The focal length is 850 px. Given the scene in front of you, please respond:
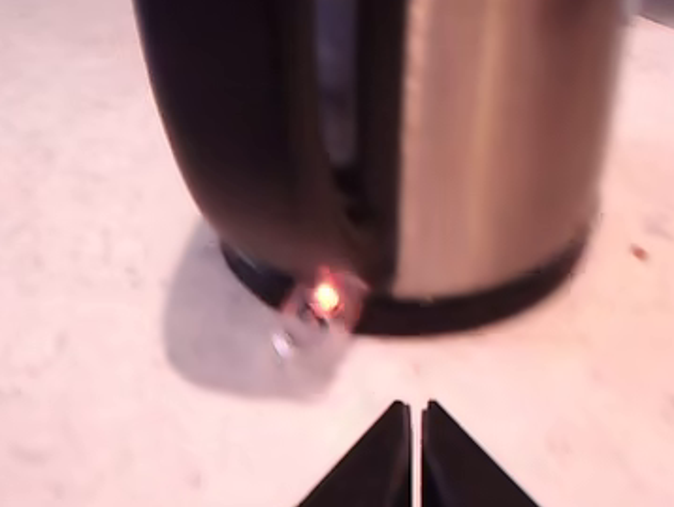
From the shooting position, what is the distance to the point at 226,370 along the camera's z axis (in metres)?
0.29

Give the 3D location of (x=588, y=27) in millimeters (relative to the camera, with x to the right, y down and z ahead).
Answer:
(72, -65, 242)

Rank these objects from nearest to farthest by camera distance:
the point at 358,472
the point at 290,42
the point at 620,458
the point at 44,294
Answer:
the point at 358,472 → the point at 290,42 → the point at 620,458 → the point at 44,294

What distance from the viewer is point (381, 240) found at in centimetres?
25.9

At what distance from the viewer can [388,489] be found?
100mm

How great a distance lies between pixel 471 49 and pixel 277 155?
78mm

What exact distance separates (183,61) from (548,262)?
0.570ft

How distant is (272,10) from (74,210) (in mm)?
238

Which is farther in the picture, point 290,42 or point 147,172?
point 147,172

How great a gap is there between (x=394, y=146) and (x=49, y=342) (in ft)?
0.48

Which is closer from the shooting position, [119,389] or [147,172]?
[119,389]

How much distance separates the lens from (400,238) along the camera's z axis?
265 mm

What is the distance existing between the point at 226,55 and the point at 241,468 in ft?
0.46

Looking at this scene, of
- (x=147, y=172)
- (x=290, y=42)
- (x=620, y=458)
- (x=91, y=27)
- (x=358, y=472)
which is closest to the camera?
(x=358, y=472)

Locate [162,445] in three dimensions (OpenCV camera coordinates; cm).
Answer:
(-5.3, 5.9, 26.9)

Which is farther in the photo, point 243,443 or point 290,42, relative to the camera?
point 243,443

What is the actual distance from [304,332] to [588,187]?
0.370 feet

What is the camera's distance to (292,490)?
0.831 ft

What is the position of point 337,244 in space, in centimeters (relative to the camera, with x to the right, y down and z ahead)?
(0.0, -0.2, 21.4)

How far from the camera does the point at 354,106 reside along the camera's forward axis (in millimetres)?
231

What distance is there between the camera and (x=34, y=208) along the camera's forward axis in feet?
1.22

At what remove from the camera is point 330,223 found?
202 millimetres

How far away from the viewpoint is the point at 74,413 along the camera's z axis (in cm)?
28.0
